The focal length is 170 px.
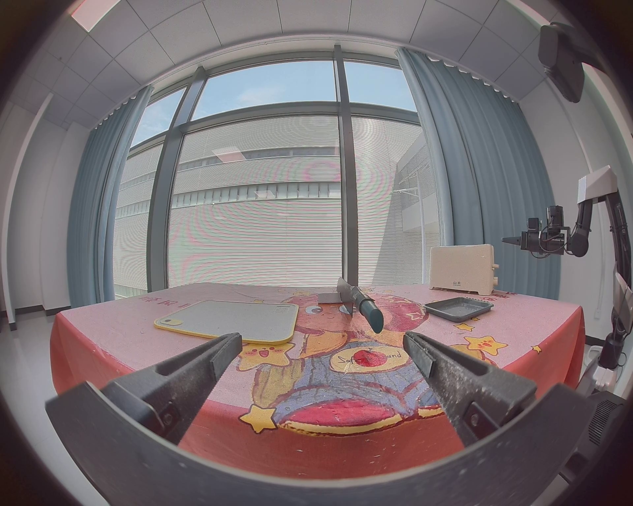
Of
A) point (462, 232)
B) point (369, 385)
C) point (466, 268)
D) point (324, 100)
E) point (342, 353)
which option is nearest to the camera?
point (369, 385)

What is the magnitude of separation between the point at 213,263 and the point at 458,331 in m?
1.14

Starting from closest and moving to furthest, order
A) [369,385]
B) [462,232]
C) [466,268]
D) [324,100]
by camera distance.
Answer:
[369,385]
[466,268]
[462,232]
[324,100]

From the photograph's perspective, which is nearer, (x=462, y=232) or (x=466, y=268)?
(x=466, y=268)

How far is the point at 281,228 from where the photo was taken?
965 mm

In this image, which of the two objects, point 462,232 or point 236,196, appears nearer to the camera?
point 462,232

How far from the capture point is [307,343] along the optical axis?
187 millimetres

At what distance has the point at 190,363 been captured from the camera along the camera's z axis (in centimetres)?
5.6

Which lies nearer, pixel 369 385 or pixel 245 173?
pixel 369 385

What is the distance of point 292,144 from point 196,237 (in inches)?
33.18

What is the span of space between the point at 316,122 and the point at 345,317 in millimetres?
1176

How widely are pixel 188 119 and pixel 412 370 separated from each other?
72.78 inches

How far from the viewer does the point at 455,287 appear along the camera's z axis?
39.6cm

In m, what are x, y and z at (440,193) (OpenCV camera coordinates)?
(0.610, -0.294, 0.712)

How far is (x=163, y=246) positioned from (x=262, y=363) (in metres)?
1.26

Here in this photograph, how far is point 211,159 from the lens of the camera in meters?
0.98

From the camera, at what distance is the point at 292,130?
96.3cm

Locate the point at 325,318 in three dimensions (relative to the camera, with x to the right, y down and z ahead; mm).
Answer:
(15, 108, 274)

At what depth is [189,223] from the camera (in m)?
0.97

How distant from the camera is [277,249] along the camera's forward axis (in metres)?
0.96

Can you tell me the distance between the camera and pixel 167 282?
954 mm

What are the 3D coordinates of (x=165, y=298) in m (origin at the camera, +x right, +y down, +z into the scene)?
(-0.357, 0.109, 0.322)

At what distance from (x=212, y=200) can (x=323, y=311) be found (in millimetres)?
1041
